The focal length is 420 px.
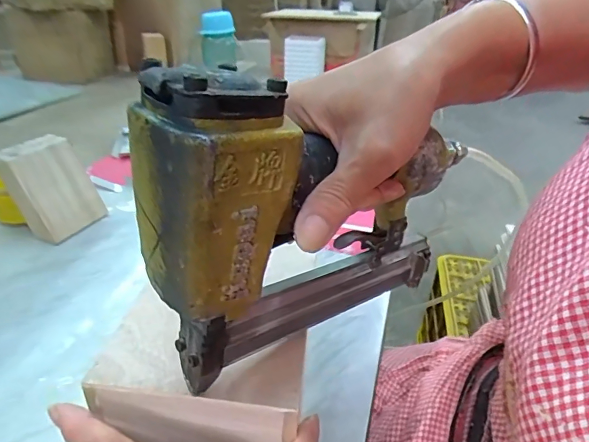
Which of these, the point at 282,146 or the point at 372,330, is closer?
the point at 282,146

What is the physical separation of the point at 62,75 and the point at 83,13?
0.909 feet

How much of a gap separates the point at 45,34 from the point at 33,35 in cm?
3.3

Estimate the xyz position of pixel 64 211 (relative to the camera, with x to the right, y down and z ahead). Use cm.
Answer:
(-29.0, -1.2, 53.5)

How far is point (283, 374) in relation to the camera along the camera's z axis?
0.838ft

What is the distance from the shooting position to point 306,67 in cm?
133.2

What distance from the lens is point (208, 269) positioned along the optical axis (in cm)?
17.4

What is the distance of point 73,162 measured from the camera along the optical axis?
0.554m

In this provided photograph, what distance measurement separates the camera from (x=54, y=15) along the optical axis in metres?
1.200

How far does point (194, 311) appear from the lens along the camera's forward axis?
18.2cm

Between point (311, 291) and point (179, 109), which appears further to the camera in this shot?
point (311, 291)

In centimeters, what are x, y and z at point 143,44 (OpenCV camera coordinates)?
(-50.4, -59.1, 142.0)

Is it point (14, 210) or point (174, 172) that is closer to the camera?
point (174, 172)

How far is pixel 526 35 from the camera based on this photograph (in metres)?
0.247

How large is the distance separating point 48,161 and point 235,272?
45.1 cm

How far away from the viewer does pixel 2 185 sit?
520mm

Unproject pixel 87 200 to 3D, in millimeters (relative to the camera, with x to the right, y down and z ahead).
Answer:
(-276, -27, 566)

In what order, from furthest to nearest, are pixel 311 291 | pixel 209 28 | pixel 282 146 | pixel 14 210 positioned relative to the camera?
1. pixel 209 28
2. pixel 14 210
3. pixel 311 291
4. pixel 282 146

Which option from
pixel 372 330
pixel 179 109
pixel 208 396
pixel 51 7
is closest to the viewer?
pixel 179 109

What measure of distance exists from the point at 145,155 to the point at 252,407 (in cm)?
15.2

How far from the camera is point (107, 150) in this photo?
0.865m

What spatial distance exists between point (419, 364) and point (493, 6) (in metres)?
0.316

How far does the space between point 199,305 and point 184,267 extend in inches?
0.81
